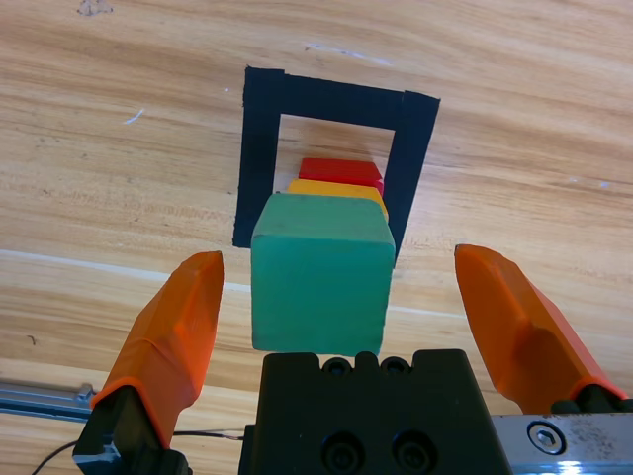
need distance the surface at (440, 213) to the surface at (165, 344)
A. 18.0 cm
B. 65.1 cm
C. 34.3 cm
A
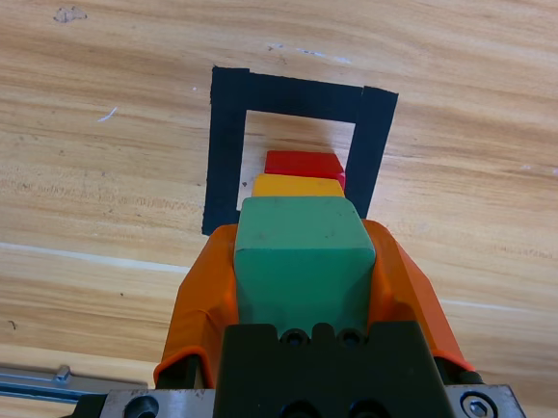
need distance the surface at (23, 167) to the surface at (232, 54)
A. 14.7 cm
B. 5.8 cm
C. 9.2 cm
A
